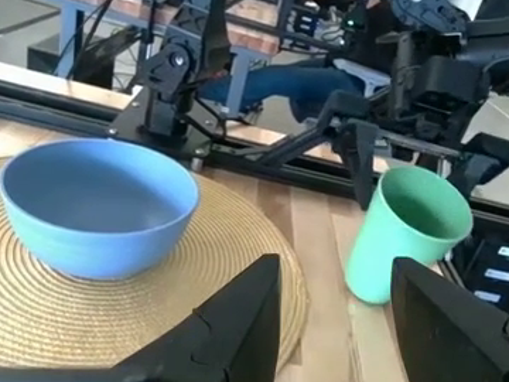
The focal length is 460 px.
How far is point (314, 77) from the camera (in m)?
1.873
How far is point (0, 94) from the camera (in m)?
0.605
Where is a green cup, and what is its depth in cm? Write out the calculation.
Position in the image: (427, 215)
Edge pixels: (345, 275), (449, 184)
Size in pixels = sqrt((449 - 345)^2 + (275 - 184)^2) = 138 px
Physical size ≈ 13.3 cm
Distance = focal length * physical size / size in pixels = 460 * 13.3 / 138 = 44.3 cm
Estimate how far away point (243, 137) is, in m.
0.681
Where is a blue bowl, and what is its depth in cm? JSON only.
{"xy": [99, 197], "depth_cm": 42.5}
